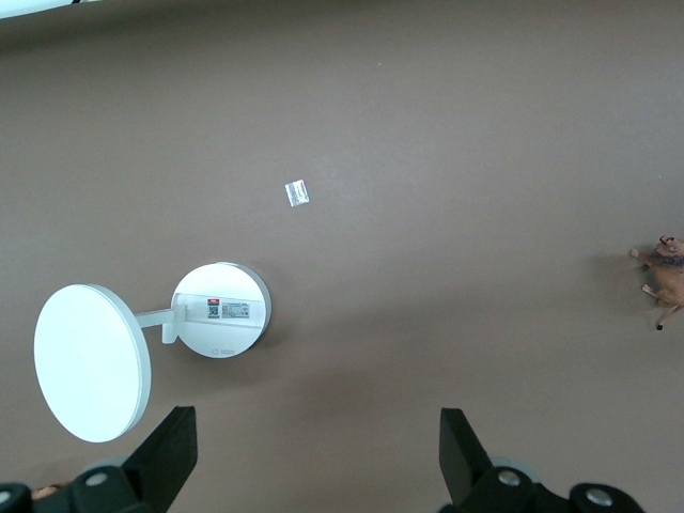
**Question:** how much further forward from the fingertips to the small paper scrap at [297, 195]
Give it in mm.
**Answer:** 382 mm.

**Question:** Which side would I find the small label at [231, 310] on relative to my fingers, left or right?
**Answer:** That's left.

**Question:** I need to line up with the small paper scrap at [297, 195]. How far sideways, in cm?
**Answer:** Approximately 5.2 cm left.

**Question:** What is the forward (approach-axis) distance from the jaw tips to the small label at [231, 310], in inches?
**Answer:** 13.6 in forward.

